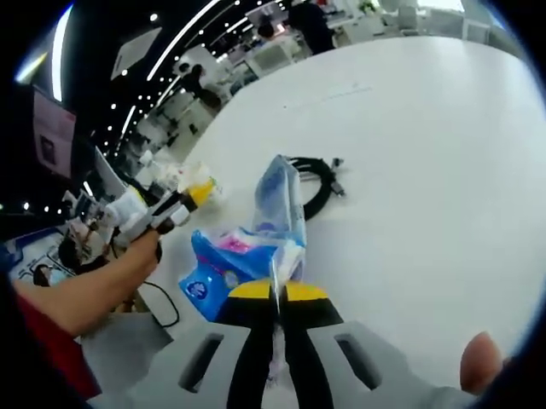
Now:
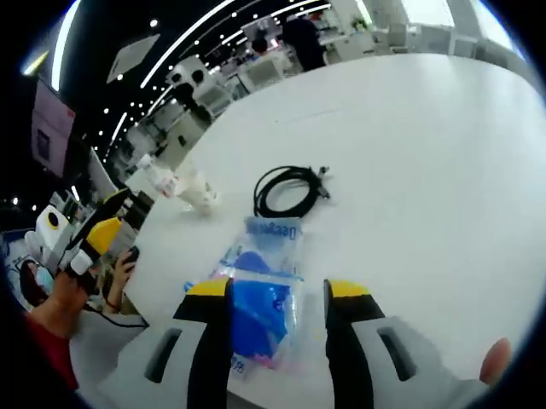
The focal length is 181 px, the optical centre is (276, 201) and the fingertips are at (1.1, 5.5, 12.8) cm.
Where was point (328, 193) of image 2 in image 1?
[343, 190]
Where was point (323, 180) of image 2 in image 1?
[337, 174]
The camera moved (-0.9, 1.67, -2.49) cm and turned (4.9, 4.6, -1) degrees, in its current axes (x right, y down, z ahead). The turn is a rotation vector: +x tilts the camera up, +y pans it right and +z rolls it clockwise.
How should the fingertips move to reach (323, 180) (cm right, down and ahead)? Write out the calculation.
In image 1: (337, 174)
Lens distortion: too large to triangulate
Depth by eye ≈ 27.5 cm
Right of the camera ≈ 7.3 cm
Down from the camera ≈ -3.2 cm
From the fingertips = (right, down, depth) − fingertips = (7.3, -3.2, 27.5) − (1.1, 5.5, 12.8) = (6.2, -8.7, 14.7) cm
Between the fingers? no
